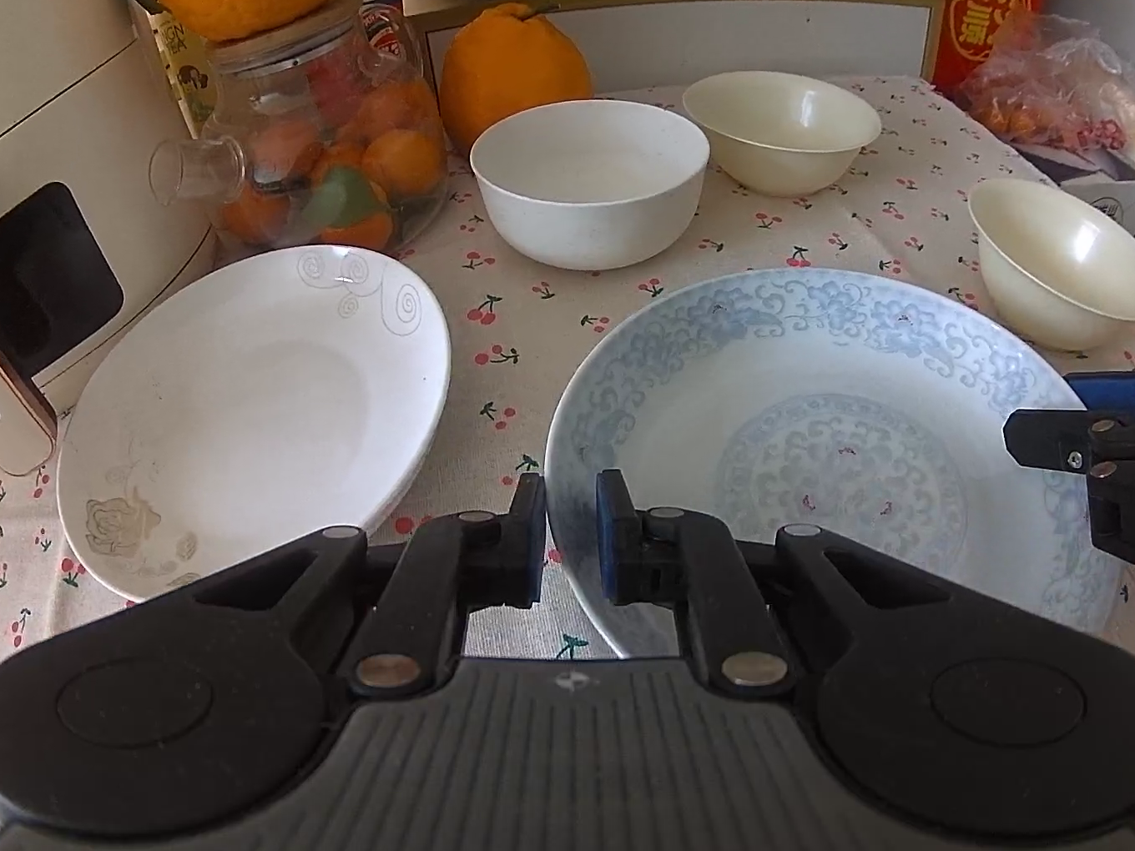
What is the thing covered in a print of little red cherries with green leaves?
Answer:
It is a tablecloth.
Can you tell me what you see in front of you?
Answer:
I see plates and bowls laid out on a cherry-print tablecloth, with orange fruit and a glass jar behind them and a black gripper in the foreground.
need width of the white bowl located at (588, 178)
No need to be exact. Say it as you would aloud.
Answer:
Nine centimetres.
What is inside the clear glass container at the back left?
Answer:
Small orange fruits are inside it, along with a green leaf.
Say the depth of the white bowl located at (588, 178). No need to be exact. Say it as you would aloud.
Answer:
Thirty-one centimetres.
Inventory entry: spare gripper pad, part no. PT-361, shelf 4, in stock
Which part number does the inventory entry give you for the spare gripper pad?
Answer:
PT-361
